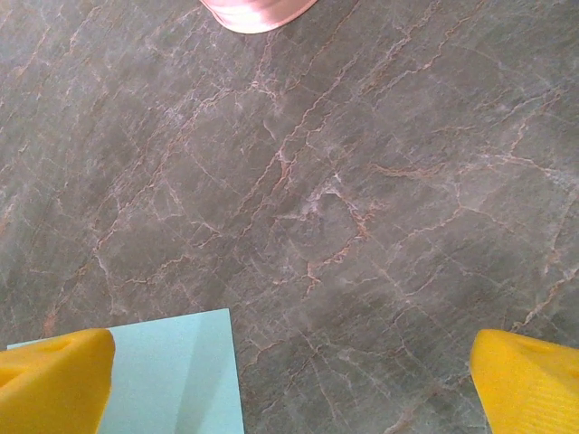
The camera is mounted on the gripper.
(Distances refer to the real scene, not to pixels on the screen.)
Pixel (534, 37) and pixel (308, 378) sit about 6.5 inches from each other.
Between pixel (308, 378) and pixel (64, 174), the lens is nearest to pixel (308, 378).
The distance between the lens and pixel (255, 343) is 6.6 inches.
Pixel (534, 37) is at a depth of 5.3 inches.
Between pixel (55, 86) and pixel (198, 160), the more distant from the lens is pixel (55, 86).
